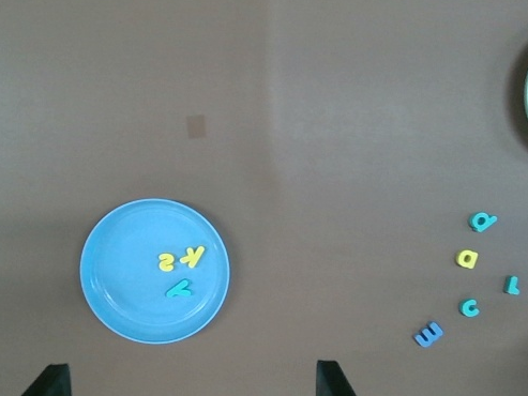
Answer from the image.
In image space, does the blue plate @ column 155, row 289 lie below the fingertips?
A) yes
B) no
B
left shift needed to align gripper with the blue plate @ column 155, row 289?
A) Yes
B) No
A
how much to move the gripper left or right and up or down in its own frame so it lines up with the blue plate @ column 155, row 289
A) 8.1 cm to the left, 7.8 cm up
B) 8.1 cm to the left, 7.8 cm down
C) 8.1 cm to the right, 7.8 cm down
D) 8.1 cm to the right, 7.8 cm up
B
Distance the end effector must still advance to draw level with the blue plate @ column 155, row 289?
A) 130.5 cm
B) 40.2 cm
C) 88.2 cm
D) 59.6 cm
B
